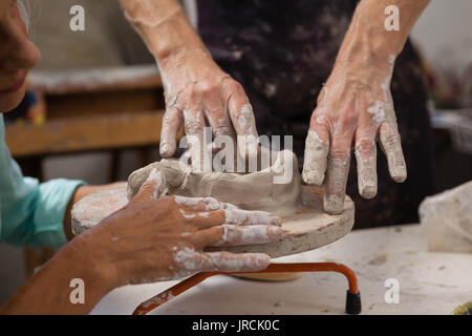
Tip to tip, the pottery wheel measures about 28.4 cm.
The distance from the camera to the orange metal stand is 86.6 cm.
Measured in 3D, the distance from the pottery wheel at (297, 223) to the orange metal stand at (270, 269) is 7.0 cm.
